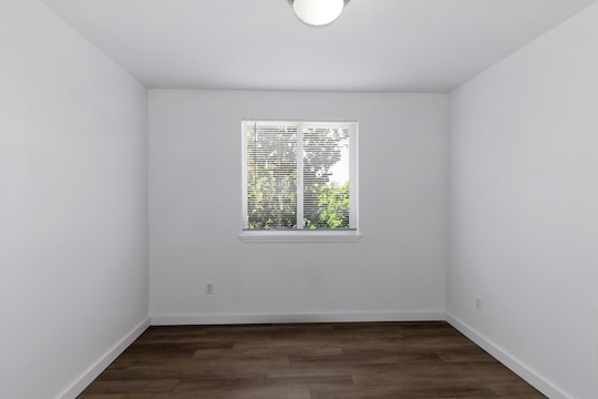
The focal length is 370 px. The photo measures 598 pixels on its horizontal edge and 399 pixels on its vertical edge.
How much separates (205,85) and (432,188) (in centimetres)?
258

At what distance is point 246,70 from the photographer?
3188 mm

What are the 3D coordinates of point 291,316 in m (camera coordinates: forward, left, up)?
(3.86, 0.08, -1.22)

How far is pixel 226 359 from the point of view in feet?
9.80

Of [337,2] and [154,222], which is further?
[154,222]

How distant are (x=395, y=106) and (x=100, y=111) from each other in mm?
2787

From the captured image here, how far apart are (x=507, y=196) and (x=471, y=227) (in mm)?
621

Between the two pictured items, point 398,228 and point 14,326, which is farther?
point 398,228

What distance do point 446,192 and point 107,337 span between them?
11.4 feet

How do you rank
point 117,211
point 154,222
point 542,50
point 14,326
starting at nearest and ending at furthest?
point 14,326 < point 542,50 < point 117,211 < point 154,222

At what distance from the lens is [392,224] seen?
3.93m

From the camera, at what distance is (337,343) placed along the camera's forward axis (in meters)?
3.33

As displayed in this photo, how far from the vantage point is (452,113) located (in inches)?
152

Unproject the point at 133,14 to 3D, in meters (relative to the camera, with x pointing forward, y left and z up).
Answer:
(2.22, 1.00, 1.11)

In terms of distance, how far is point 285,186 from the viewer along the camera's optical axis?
399 centimetres

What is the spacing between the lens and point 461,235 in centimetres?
366

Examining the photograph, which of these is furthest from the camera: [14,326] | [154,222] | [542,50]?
[154,222]

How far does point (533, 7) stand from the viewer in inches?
84.3

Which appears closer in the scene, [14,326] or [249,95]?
[14,326]

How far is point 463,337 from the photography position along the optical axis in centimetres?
349

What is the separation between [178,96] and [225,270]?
1852mm

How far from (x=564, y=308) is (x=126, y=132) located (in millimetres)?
3555

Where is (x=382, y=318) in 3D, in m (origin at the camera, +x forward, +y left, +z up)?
(3.91, -0.88, -1.26)
